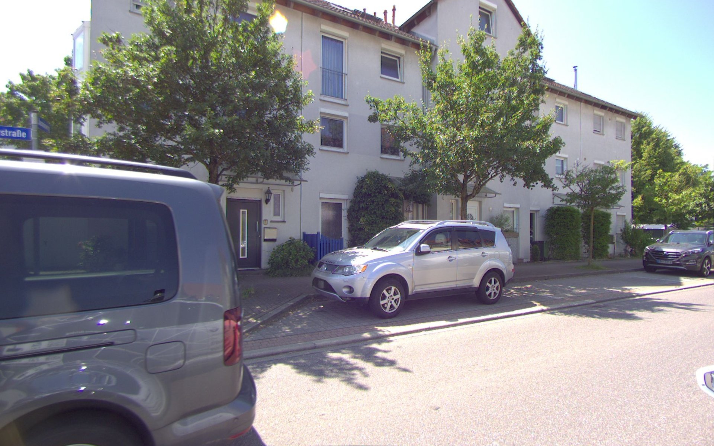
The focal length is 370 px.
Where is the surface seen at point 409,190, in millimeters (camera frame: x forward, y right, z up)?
(13524, 1824, 1260)

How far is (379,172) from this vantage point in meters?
12.1

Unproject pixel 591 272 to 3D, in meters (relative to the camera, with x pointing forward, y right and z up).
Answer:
(12.82, 8.11, -1.59)

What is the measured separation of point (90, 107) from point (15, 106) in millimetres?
21284

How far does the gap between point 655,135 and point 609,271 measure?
1368 inches

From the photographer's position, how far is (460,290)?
292 inches

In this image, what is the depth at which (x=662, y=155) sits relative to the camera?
38.1m

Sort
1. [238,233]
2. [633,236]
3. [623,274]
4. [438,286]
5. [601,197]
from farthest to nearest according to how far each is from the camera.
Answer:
[633,236]
[601,197]
[623,274]
[438,286]
[238,233]

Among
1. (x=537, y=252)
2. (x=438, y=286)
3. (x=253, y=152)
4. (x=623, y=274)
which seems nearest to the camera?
(x=253, y=152)

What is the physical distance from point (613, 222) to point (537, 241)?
28.4 feet

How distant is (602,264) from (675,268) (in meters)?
3.02

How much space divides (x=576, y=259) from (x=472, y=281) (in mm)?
11529

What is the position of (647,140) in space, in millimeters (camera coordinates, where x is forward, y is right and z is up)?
(37028, 29094, 8300)

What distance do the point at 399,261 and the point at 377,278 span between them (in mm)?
524

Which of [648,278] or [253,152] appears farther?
[648,278]

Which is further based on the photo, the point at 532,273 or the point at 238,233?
the point at 532,273

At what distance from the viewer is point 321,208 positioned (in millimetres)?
12424

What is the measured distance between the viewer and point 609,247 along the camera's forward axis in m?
21.7

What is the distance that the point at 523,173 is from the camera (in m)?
10.4

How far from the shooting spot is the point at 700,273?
1320 centimetres

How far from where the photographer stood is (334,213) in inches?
501

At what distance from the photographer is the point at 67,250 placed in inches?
69.2

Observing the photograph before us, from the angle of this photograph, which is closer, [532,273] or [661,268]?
[532,273]
